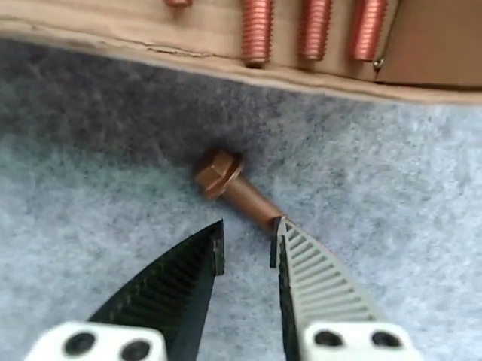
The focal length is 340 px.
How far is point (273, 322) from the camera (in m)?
0.145
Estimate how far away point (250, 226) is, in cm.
13.1
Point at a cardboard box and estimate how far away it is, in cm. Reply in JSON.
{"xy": [431, 39], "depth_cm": 9.0}
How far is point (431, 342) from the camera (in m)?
0.159
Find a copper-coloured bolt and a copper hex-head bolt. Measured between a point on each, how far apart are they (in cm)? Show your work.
Copper-coloured bolt: at (257, 10), depth: about 9.8 cm
Copper hex-head bolt: at (218, 177), depth: about 11.3 cm
Gap in the image plane: about 4.9 cm
Depth gap = 11.3 - 9.8 = 1.5 cm
Straight-line distance = sqrt(gap in the image plane^2 + depth gap^2) = sqrt(4.9^2 + 1.5^2) = 5.1 cm
